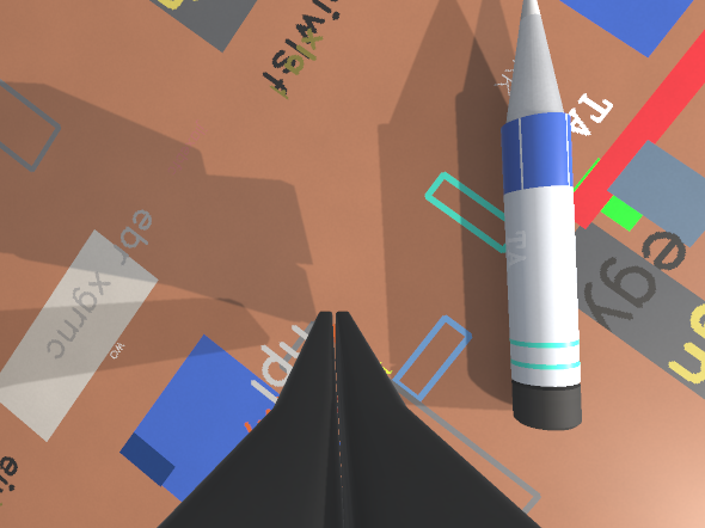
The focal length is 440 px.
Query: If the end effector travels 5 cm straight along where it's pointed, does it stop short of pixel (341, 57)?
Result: No
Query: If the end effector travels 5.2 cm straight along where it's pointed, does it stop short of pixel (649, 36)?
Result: No
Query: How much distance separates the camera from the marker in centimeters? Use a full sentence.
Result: The image puts the marker at a depth of 10.7 cm.
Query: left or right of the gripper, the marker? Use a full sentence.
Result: Relative to my fingers, the marker is on my right.
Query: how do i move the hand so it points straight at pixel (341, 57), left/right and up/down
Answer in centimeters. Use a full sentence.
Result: In the wrist camera view, aligning the jaws with pixel (341, 57) takes a move of 0.3 cm to the right and 6.8 cm up.
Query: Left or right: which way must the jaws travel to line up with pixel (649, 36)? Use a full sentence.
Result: From the hand's current position, pixel (649, 36) is to the right.
